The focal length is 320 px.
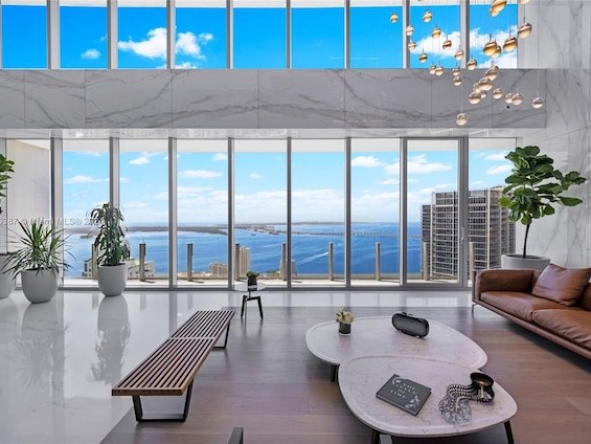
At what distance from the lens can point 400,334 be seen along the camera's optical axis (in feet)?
10.3

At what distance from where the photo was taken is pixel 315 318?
4334 mm

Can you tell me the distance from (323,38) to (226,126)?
2.42 meters

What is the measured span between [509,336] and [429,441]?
2.32 meters

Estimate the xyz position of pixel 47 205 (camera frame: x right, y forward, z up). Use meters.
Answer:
(-4.58, 6.14, 0.30)

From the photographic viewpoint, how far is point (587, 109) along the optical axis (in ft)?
14.5

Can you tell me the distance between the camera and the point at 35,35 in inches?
234

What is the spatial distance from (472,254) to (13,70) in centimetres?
862

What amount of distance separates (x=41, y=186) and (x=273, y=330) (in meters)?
5.32

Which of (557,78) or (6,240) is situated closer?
(557,78)

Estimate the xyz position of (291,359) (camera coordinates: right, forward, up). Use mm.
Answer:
(-38, 3135, -1327)

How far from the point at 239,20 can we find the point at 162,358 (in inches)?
230

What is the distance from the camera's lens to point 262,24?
19.3ft

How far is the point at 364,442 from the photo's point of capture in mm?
1999

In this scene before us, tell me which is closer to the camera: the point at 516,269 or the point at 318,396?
the point at 318,396

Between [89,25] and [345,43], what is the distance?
15.2 feet

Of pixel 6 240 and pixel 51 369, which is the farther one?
pixel 6 240

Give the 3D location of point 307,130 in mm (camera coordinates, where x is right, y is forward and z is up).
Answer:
(200, 5528, 1560)

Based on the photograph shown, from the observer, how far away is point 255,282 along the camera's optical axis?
4235mm

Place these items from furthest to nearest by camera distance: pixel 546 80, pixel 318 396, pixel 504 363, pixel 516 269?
pixel 546 80
pixel 516 269
pixel 504 363
pixel 318 396

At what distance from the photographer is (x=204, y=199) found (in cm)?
613

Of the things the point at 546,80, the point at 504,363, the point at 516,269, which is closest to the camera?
the point at 504,363

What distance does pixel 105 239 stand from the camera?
17.9ft
